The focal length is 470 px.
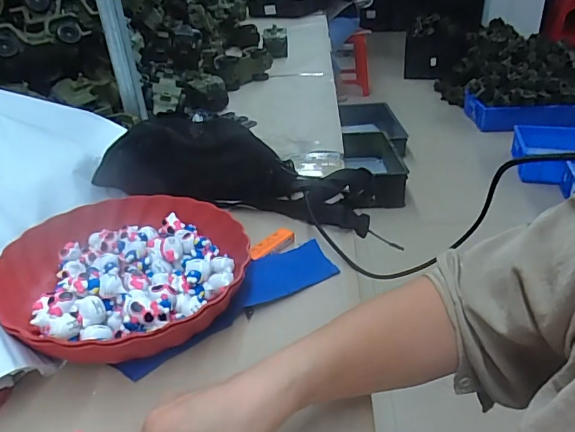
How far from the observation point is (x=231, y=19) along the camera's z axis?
1656mm

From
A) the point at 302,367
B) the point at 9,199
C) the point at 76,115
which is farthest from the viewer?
the point at 76,115

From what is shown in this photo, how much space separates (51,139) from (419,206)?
183.0 centimetres

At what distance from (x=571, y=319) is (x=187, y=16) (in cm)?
138.1

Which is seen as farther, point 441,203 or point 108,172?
point 441,203

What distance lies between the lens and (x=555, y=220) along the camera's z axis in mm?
311

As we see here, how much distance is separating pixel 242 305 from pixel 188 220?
154mm

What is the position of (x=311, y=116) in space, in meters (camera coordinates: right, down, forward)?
(0.051, -0.211, 0.993)

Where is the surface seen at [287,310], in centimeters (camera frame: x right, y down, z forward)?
(0.0, 9.9, 49.0)

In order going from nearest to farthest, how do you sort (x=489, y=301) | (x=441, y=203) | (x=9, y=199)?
(x=489, y=301) < (x=9, y=199) < (x=441, y=203)

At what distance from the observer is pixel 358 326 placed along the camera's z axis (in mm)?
351

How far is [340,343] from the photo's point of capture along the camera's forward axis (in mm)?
339

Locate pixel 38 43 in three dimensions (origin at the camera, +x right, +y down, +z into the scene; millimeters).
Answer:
(-478, -330, 898)

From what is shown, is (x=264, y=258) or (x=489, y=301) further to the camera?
(x=264, y=258)

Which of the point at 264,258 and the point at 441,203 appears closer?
the point at 264,258

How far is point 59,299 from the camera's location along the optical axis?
0.425 meters

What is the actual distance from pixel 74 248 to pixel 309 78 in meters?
0.950

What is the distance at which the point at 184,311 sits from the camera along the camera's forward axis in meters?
0.438

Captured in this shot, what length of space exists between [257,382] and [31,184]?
447 millimetres

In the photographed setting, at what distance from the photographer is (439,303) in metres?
0.380

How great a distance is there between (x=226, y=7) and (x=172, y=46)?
0.694 meters

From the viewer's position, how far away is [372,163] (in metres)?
2.477

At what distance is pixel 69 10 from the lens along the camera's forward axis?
3.165ft
